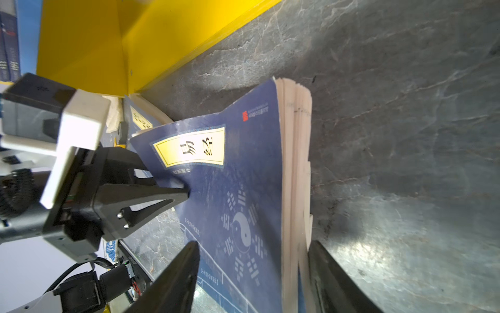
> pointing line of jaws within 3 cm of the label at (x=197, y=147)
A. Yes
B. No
B
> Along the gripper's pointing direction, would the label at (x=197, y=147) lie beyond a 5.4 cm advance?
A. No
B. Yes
B
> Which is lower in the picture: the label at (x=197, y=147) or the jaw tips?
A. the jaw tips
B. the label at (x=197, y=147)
A
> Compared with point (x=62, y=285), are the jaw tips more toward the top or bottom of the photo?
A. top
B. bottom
A
